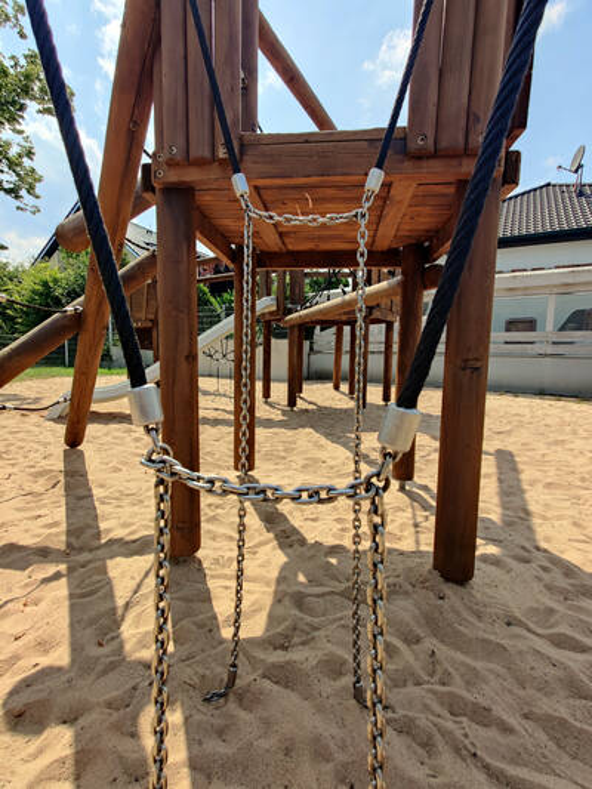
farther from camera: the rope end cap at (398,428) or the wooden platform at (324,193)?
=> The wooden platform
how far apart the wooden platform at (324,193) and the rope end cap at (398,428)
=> Approx. 105.8 cm
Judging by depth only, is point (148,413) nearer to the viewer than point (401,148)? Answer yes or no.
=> Yes
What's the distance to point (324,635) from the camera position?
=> Approx. 111.1 cm
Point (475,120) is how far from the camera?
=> Approx. 115.7 cm
